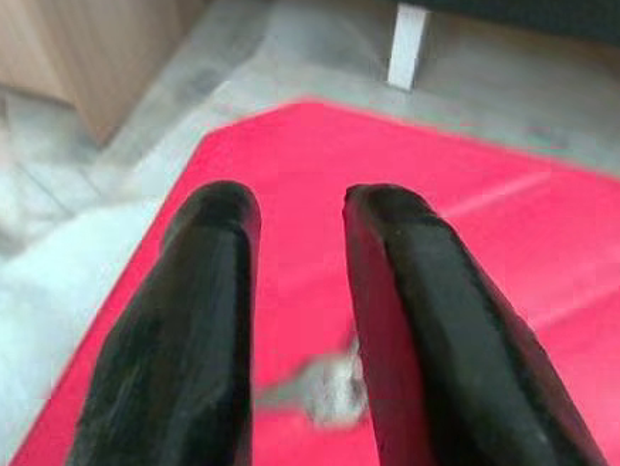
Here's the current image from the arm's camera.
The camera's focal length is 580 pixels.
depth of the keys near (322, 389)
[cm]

18.6 cm

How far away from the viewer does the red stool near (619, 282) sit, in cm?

22.2 cm

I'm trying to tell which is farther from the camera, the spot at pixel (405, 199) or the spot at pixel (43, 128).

the spot at pixel (43, 128)

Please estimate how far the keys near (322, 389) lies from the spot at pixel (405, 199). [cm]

11.7 cm

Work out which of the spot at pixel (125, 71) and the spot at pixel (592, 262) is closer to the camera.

the spot at pixel (592, 262)

